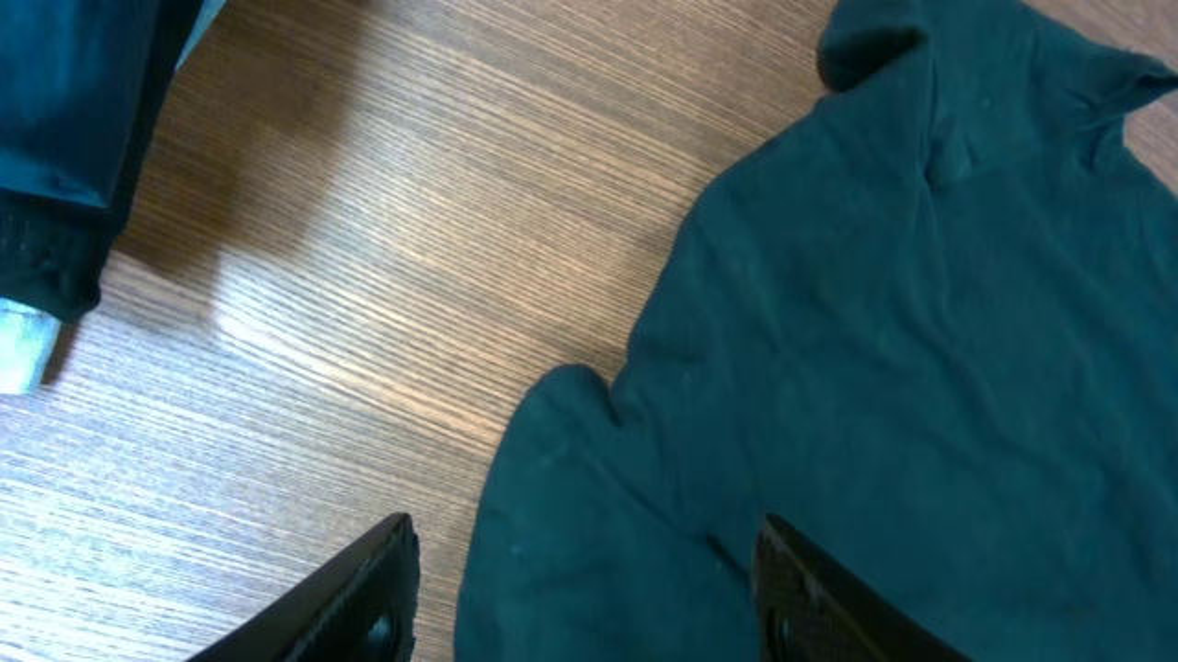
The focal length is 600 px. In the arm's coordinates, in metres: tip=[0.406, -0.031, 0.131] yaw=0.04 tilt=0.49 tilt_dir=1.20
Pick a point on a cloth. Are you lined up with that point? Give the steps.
Cloth: pixel (897, 379)
Spot straight below the gripper: (510, 416)
Error right in the picture ≈ 0.169 m
Error up in the picture ≈ 0.012 m
Picture right, in the arm's axes = (cos(yaw), sin(yaw)) = (cos(0.04), sin(0.04)) = (0.999, 0.040)
Picture up, in the arm's axes = (-sin(yaw), cos(yaw)) = (-0.040, 0.999)
Move = error right × picture right + error up × picture up = 0.169 × (0.999, 0.040) + 0.012 × (-0.040, 0.999) = (0.168, 0.019) m
New position = tip + move = (0.406, -0.031) + (0.168, 0.019) = (0.574, -0.012) m
Distance to move = √(0.168² + 0.019²) = 0.169 m
Lined up (within 0.02 m)? 0.169 ≥ 0.02, so no
